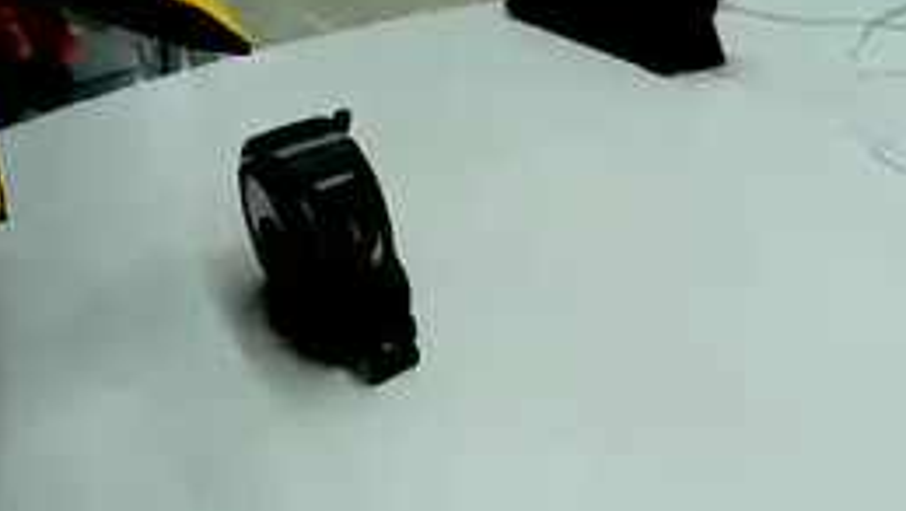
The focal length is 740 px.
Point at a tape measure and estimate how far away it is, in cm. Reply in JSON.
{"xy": [323, 243], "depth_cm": 27.8}
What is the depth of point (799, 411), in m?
0.274
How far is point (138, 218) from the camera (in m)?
0.411
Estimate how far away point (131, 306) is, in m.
0.339
